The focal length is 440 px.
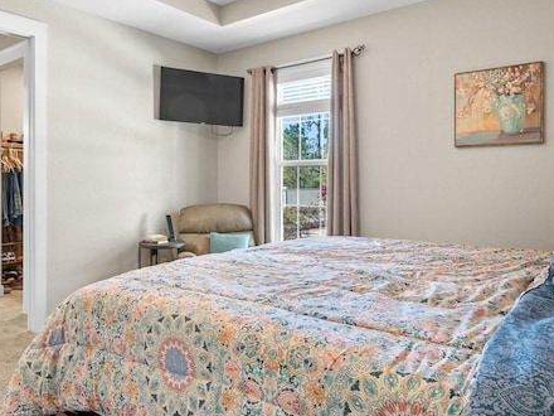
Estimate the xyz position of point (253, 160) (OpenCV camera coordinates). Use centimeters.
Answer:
(-25, -50, 460)

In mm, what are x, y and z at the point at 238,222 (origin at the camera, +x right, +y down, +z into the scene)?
(-405, 147, 4534)

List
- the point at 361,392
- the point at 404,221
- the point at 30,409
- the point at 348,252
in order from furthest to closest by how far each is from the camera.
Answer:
1. the point at 404,221
2. the point at 348,252
3. the point at 30,409
4. the point at 361,392

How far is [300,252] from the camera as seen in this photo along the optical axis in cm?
255

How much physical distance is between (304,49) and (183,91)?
1.28 m

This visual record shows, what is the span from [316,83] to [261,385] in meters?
3.65

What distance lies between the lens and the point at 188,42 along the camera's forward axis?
178 inches

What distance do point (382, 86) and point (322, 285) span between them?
2654 millimetres

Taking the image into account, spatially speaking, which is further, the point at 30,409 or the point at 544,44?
the point at 544,44

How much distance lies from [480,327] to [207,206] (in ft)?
11.6

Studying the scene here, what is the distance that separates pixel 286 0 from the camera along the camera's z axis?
366 cm

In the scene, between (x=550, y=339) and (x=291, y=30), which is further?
(x=291, y=30)

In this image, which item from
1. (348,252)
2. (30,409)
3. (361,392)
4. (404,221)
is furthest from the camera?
(404,221)

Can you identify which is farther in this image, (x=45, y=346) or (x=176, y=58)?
(x=176, y=58)

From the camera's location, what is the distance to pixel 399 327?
124 cm

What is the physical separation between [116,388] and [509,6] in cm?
357

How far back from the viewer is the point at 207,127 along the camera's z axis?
4.88 meters

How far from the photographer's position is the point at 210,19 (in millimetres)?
3993

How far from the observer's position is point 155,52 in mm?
4245

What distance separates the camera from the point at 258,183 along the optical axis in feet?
15.0

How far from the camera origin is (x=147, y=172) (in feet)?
13.9

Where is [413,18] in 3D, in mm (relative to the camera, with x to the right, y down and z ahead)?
(1125, -1577, 3696)

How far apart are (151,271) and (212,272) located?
0.26 meters
